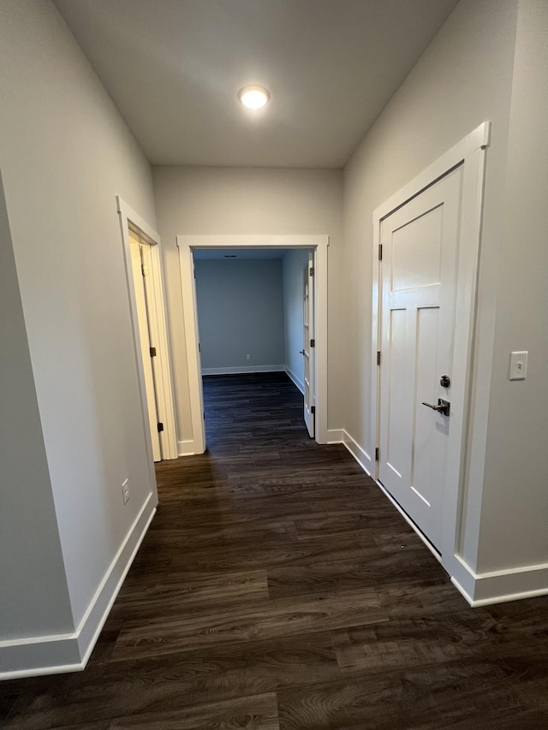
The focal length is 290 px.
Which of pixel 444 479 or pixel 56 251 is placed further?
pixel 444 479

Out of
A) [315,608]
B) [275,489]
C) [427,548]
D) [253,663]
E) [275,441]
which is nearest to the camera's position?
[253,663]

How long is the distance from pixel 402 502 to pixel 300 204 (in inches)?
103

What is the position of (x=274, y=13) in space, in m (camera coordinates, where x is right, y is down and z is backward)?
(0.00, -1.55, -1.29)

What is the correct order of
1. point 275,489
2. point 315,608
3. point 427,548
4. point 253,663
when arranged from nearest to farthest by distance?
1. point 253,663
2. point 315,608
3. point 427,548
4. point 275,489

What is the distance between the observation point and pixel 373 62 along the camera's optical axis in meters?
1.58

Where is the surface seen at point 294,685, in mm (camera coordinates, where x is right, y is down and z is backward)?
(78, 1185, -1087)

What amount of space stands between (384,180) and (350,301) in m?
0.99

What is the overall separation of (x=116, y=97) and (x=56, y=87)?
703 mm

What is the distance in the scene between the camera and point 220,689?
1.08 meters

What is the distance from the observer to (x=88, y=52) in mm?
1468

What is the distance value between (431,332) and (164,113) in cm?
216

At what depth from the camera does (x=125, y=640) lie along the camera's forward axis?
1.26m

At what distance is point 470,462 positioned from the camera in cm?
136

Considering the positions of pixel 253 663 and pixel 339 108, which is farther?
pixel 339 108

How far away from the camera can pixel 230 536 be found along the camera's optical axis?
73.0 inches

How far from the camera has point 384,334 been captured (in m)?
2.14

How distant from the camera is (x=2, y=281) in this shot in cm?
94

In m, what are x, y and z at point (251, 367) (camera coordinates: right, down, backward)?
(-0.54, 0.06, -6.96)

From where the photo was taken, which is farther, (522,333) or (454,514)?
(454,514)

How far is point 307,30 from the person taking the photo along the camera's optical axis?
1.38 meters

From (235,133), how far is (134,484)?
8.28 ft

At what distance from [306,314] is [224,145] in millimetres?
1747
